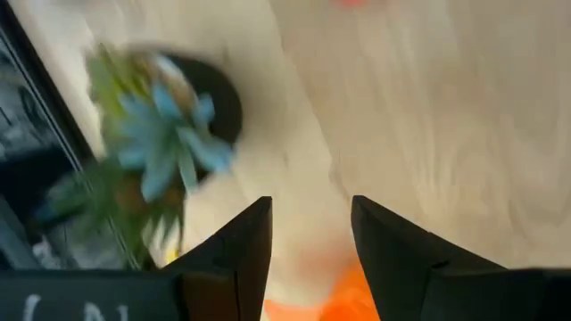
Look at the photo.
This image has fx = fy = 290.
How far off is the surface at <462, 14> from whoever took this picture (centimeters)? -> 14.7 centimeters
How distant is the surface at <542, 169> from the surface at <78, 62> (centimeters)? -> 40.4 centimeters
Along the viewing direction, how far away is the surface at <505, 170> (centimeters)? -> 16.3 centimeters
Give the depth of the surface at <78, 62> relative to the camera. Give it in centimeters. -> 30.4 centimeters
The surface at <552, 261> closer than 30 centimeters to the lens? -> yes
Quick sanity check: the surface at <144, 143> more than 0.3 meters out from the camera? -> no
